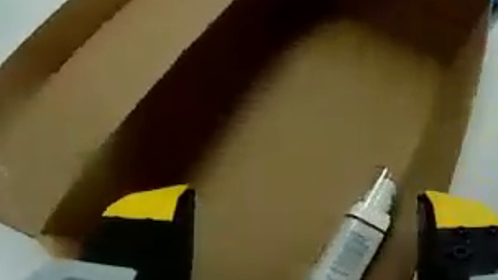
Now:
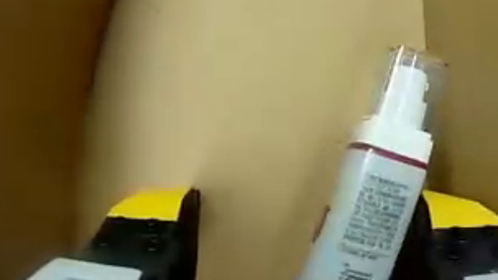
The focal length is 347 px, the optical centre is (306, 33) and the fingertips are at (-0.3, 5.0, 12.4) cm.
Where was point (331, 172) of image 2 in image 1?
[332, 228]
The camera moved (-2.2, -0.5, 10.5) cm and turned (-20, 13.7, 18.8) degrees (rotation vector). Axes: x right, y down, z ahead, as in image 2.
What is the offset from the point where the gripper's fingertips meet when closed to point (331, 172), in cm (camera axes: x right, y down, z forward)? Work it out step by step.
Match in image 1: (332, 228)
Lens distortion: too large to triangulate
Depth by eye ≈ 13.2 cm
Right of the camera ≈ 1.0 cm
Down from the camera ≈ 5.6 cm
From the fingertips = (right, down, depth) - fingertips = (1.0, 5.6, 13.2) - (-0.3, 5.0, 12.4) = (1.3, 0.6, 0.8) cm
Between the fingers? maybe
